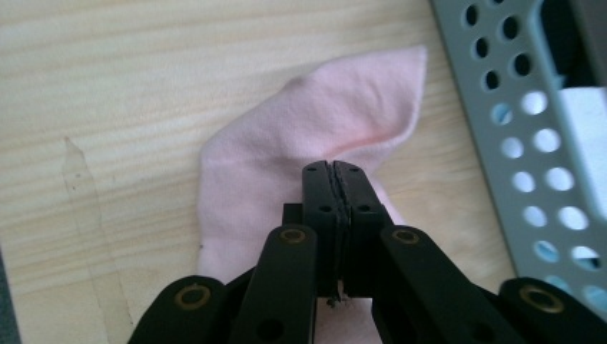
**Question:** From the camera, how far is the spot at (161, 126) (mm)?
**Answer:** 129

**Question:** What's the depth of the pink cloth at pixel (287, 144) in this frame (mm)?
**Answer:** 114

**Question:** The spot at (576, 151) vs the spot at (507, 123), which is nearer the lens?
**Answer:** spot at (576, 151)

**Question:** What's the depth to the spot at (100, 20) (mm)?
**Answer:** 129

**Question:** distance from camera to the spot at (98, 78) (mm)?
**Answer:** 127

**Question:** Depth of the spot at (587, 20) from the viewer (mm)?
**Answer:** 83

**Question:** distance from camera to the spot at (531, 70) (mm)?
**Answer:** 112

